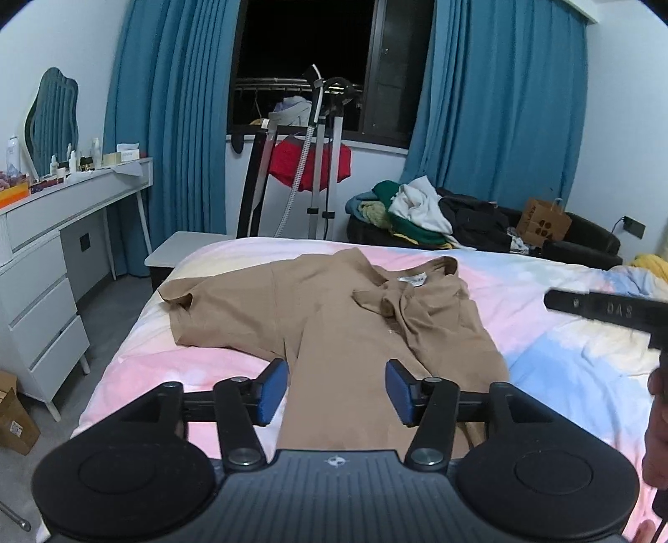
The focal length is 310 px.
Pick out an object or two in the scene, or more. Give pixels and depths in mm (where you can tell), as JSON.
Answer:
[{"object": "metal garment-steamer stand", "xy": [321, 167], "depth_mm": 1393}, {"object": "pastel pink-and-blue bedsheet", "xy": [564, 376], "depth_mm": 413}, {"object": "white drawer desk", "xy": [54, 259]}]

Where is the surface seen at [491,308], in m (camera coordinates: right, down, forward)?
(0.318, 0.039, 0.584)

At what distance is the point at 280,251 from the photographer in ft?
2.156

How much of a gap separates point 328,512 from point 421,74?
2.184 m

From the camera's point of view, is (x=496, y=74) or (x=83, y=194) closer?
(x=83, y=194)

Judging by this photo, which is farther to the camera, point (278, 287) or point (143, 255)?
point (143, 255)

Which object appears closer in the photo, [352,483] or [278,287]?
[352,483]

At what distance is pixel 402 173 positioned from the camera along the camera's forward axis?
1807mm

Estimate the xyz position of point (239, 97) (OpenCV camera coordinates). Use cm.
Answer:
(-66.8, -133.7, 181.4)

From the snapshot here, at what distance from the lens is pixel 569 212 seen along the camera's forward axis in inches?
70.62

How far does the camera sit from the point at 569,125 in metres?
1.556

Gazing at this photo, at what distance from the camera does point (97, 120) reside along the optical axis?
1245mm

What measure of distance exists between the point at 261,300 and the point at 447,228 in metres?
1.148

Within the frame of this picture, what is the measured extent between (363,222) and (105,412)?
4.932 feet

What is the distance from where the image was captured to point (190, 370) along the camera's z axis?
0.326 metres

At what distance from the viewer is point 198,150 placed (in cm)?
161.9

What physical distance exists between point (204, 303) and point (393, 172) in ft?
5.453

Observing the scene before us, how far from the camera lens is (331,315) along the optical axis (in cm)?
47.0
